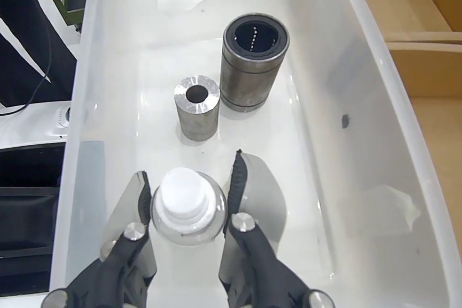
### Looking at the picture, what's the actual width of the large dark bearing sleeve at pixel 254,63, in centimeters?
Best guess: 5 centimeters.

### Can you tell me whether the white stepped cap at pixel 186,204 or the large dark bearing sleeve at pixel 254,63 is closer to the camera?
The white stepped cap is in front.

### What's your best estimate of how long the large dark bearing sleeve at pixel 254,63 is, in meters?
Best guess, 0.08 meters.

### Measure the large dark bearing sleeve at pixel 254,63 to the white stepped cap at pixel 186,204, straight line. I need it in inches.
About 5 inches, straight-line.

